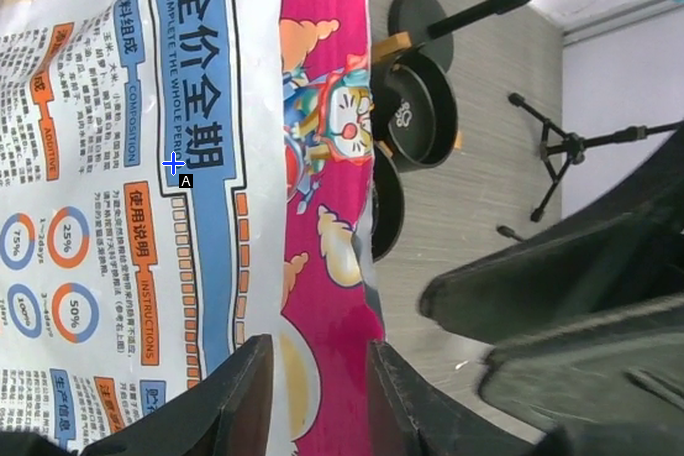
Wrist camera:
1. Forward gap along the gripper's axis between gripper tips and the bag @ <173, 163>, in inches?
2.3
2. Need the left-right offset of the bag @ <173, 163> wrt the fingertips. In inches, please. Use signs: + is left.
+1.8
